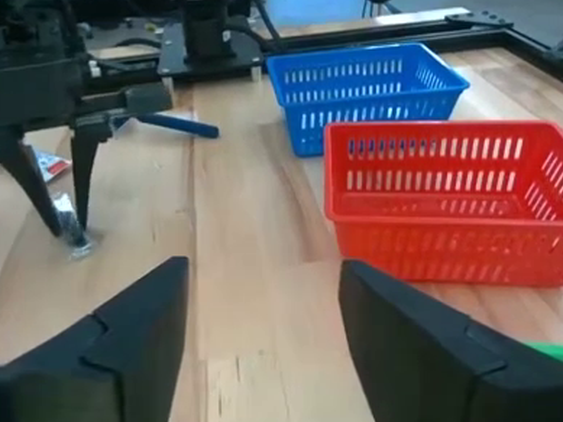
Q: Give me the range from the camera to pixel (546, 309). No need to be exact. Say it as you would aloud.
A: Twenty-eight centimetres.
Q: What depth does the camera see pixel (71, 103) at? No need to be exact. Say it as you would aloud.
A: Twenty-seven centimetres.
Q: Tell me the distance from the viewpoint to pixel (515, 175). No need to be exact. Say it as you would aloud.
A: Thirty-five centimetres.
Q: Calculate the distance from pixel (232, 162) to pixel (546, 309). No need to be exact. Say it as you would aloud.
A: Twenty-five centimetres.
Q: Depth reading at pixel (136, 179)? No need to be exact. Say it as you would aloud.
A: Forty centimetres.
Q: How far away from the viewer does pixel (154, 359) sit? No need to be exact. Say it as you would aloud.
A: Seven centimetres.
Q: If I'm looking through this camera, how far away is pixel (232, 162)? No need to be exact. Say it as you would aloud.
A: Forty-one centimetres.
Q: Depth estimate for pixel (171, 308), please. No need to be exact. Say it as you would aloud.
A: Eight centimetres.
